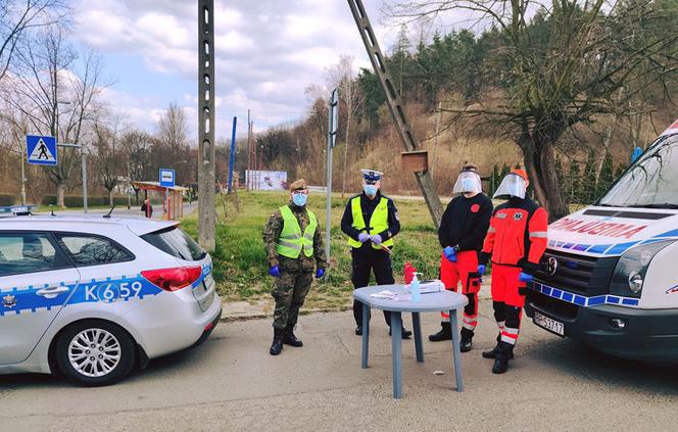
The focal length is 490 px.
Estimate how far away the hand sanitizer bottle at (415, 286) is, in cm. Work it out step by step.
Endpoints: (414, 271), (415, 300)
Physical size ≈ 25.6 cm
Size in pixels = √((415 − 414)² + (300 − 271)²) = 29 px
Depth = focal length × physical size ÷ size in pixels = 490 × 25.6 ÷ 29 = 432.6 cm
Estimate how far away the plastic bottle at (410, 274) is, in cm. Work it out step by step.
Endpoints: (409, 261), (408, 284)
Physical size ≈ 22.0 cm
Size in pixels = √((409 − 408)² + (284 − 261)²) = 23 px
Depth = focal length × physical size ÷ size in pixels = 490 × 22.0 ÷ 23 = 468.7 cm
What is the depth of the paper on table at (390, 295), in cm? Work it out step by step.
Endpoints: (371, 294), (411, 298)
Physical size ≈ 36.9 cm
Size in pixels = √((411 − 371)² + (298 − 294)²) = 40 px
Depth = focal length × physical size ÷ size in pixels = 490 × 36.9 ÷ 40 = 452.0 cm
